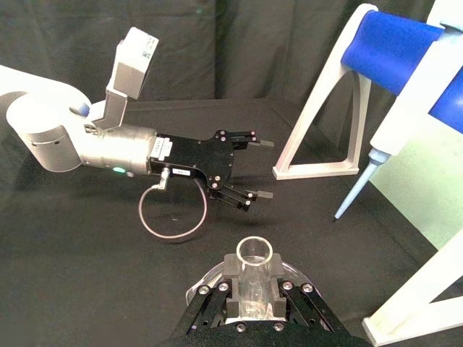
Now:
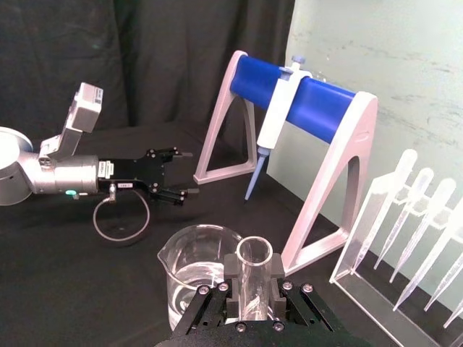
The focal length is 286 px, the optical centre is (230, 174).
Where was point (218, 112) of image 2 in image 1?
[319, 90]
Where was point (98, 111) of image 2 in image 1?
[142, 70]
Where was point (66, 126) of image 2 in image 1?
[107, 88]
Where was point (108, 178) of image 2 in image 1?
[162, 160]
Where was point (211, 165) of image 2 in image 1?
[297, 158]
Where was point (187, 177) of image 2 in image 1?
[263, 169]
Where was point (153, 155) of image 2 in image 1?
[223, 139]
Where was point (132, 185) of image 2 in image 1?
[189, 173]
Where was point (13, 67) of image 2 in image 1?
[106, 24]
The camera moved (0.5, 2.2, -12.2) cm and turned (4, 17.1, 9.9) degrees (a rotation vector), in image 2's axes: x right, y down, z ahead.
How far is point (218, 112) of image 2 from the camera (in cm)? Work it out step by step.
Same point in image 1: (319, 90)
Lens distortion: small
Without the rotation = (319, 90) rotated by (-4, -17.1, -9.9) degrees = (218, 108)
Shift in y = 108 - 112 = -4 px, too small to triangulate
Depth ≈ 56.9 cm
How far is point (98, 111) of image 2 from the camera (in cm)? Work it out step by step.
Same point in image 1: (142, 70)
Lens distortion: small
Without the rotation = (142, 70) rotated by (-4, -17.1, -9.9) degrees = (21, 104)
Shift in x = 21 - 98 = -77 px
Pixels from centre = 21 - 230 = -209 px
Depth = (focal length * move right - pixels from centre * move ahead) / shift = (286 * 0.5 - (-209) * (-12.2)) / (-77) = (143 - 2549.8) / (-77) = -2406.8 / (-77) = 31.3 cm
